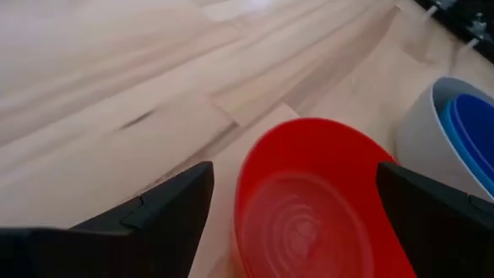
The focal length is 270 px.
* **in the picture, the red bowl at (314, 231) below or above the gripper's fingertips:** below
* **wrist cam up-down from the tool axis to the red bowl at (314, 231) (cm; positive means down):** 6.6
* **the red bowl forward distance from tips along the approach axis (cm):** 4.4
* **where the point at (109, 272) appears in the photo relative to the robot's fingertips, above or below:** below
